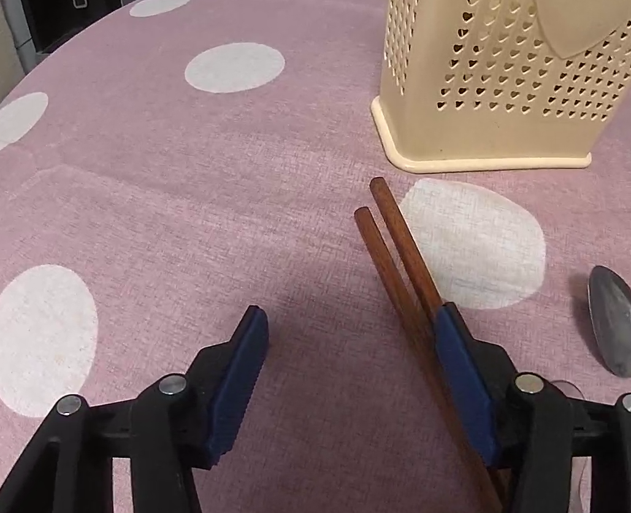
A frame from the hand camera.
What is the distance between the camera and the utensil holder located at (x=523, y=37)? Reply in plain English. Maybe 11.0 cm.
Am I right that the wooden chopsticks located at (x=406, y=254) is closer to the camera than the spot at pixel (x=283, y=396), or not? No.
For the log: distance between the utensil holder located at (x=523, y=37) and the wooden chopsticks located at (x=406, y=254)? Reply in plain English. Looks like 9.9 cm.
